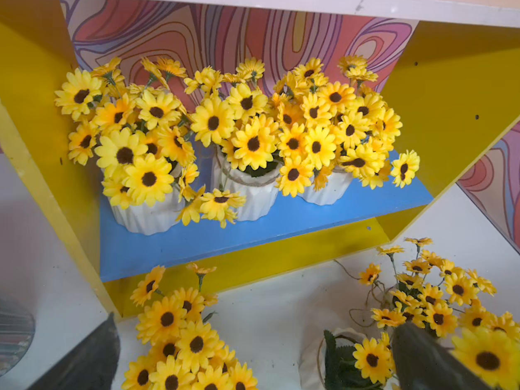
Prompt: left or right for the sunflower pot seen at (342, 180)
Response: right

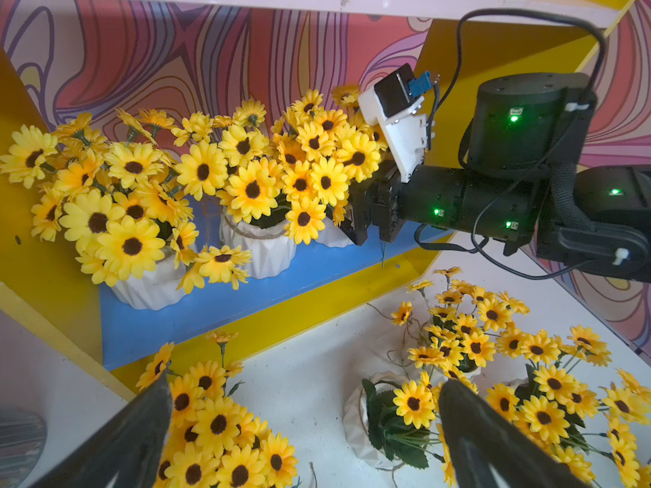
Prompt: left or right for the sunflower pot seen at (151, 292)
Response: left

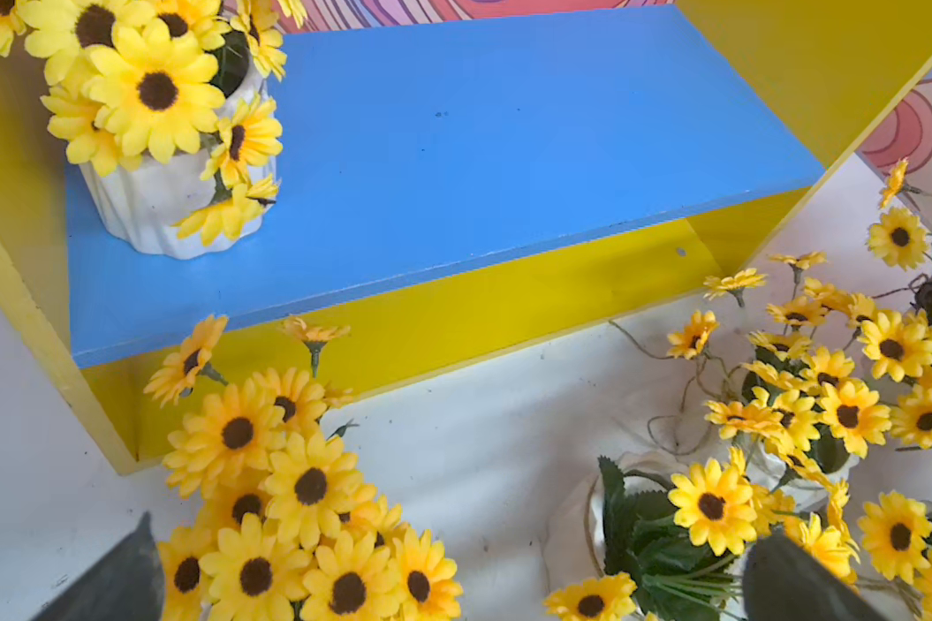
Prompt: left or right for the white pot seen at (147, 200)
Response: left

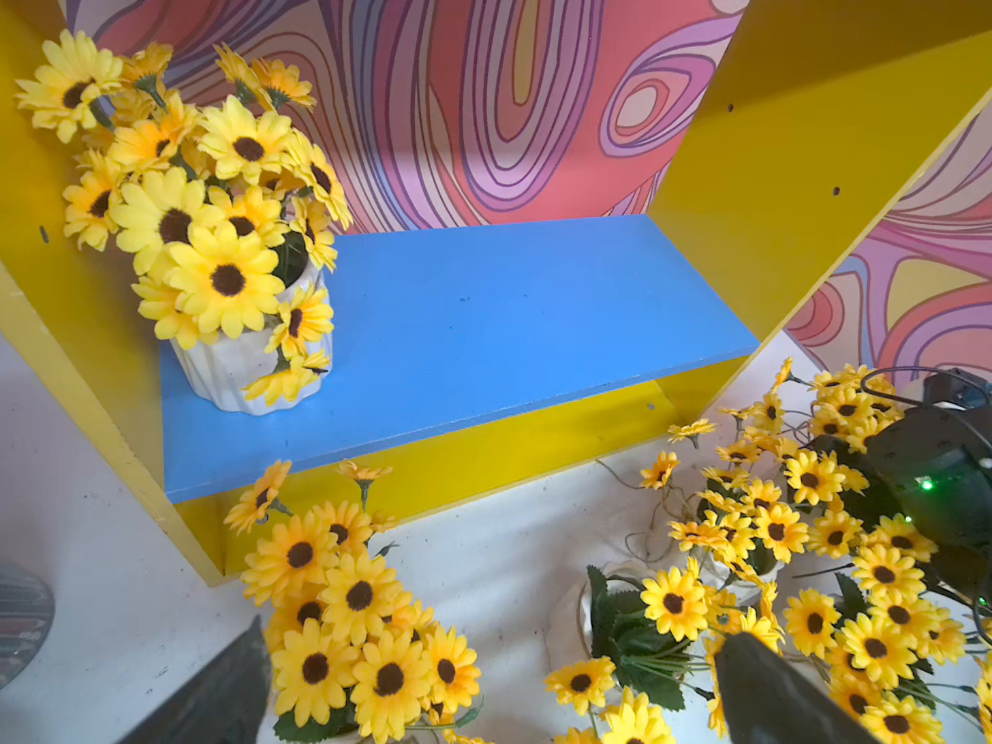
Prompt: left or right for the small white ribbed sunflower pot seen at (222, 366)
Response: left

